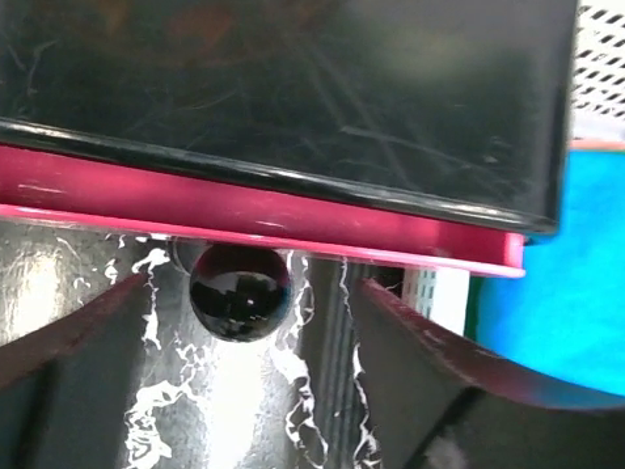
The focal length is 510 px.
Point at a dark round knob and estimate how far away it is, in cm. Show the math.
Position in the image: (239, 287)
Endpoints: (191, 290), (290, 297)
Apparent size = √((290 - 191)² + (297 - 290)²) = 99 px
Actual size ≈ 2.8 cm
Distance = focal length × actual size / apparent size = 510 × 2.8 / 99 = 14.4 cm
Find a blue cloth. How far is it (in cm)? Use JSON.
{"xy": [588, 318], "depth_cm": 24.4}
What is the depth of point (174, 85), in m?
0.113
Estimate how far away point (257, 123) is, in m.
0.117
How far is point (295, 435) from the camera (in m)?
0.307
